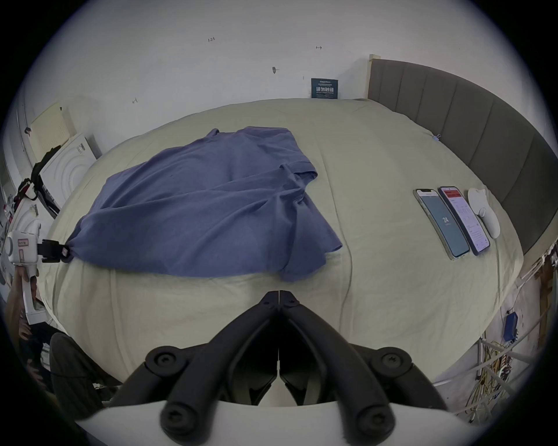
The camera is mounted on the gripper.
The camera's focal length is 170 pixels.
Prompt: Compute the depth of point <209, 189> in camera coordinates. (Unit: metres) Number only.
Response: 0.245

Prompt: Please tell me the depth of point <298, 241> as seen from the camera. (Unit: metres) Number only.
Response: 0.170

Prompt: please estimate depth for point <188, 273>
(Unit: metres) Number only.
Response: 0.172

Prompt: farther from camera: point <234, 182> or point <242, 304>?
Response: point <234, 182>

